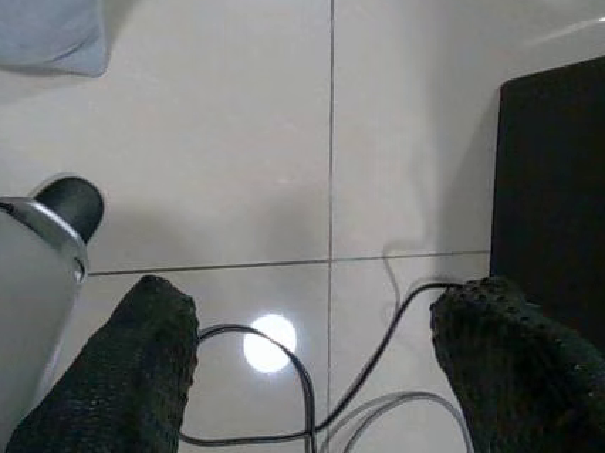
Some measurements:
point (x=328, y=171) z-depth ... 69.8 cm
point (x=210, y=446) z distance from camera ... 66.9 cm
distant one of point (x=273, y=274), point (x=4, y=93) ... Point (x=273, y=274)
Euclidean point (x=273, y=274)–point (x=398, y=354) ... 20.7 cm
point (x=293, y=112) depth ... 67.7 cm
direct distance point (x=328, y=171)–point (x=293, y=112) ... 8.1 cm
